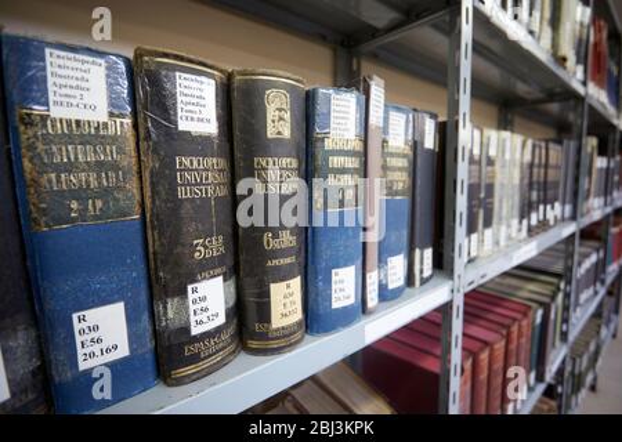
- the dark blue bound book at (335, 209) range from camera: 34.2 centimetres
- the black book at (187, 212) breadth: 6.5 centimetres
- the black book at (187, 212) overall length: 25.4 centimetres
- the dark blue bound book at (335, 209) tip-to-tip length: 23.6 centimetres
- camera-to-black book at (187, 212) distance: 27.3 centimetres
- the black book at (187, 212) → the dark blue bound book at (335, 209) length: 13.8 centimetres
